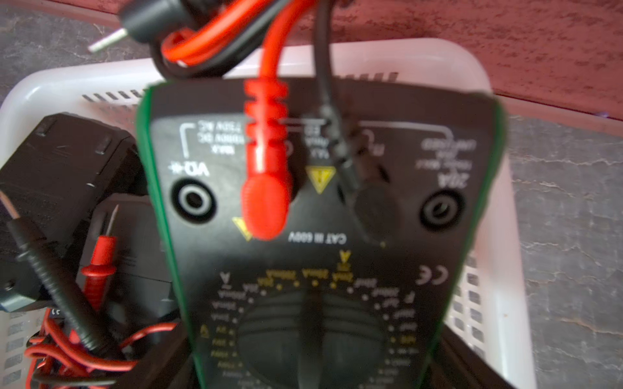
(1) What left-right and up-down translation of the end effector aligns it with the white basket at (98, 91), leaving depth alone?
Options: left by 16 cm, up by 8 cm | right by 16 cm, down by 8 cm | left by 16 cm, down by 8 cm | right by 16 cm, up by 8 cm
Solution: left by 16 cm, up by 8 cm
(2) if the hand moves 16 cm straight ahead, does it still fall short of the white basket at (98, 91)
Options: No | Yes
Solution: No
